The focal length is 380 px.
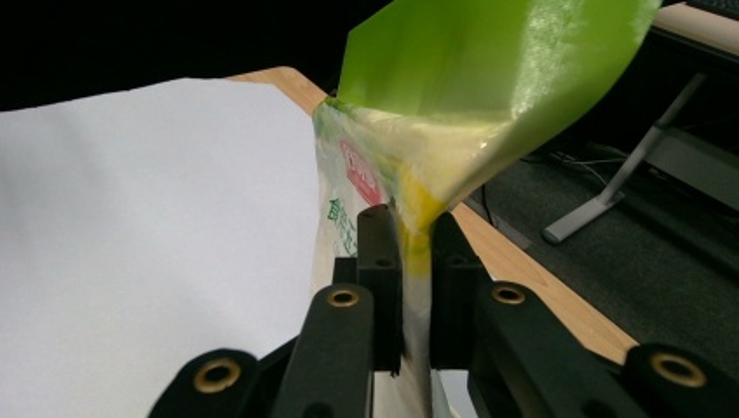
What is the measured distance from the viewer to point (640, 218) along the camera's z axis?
1530mm

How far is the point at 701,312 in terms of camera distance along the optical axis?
4.030 ft

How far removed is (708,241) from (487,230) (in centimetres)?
161.5

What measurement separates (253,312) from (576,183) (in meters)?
1.690

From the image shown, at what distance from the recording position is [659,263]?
136.3 cm

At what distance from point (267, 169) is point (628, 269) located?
139.0 centimetres

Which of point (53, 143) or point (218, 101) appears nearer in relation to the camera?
point (53, 143)

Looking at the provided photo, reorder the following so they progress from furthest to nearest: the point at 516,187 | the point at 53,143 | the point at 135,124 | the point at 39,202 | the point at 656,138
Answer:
1. the point at 516,187
2. the point at 656,138
3. the point at 135,124
4. the point at 53,143
5. the point at 39,202

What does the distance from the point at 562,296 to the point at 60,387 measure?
0.422 metres

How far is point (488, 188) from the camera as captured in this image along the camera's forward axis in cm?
155.1

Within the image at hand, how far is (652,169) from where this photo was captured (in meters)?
1.699

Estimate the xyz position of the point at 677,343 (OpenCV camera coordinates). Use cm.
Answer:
(93.3, 40.4, 113.2)

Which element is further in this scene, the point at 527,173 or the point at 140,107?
the point at 527,173

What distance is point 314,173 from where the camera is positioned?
1.444ft

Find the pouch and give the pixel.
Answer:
[419, 164]

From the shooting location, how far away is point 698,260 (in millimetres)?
1400

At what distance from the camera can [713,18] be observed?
82.4 centimetres

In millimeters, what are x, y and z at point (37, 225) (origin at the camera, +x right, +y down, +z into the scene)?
(-298, 14, 338)
